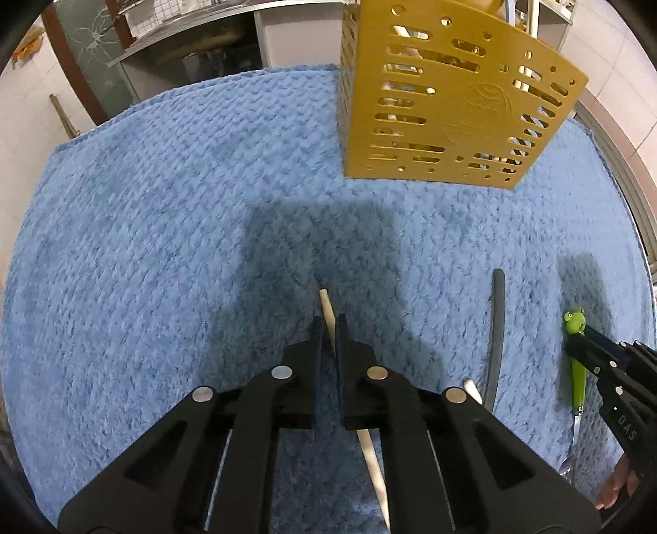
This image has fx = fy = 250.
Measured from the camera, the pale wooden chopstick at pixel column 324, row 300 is 5.2 in away.
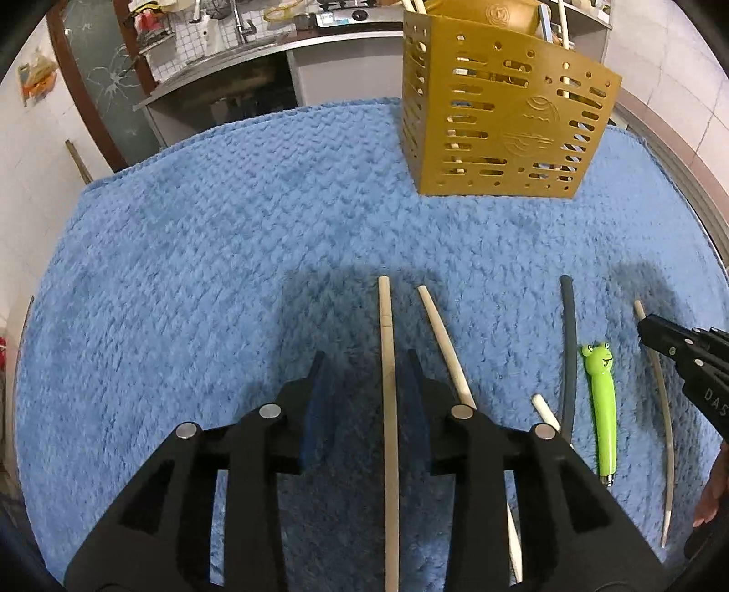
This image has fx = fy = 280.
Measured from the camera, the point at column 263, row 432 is 2.6 in away.
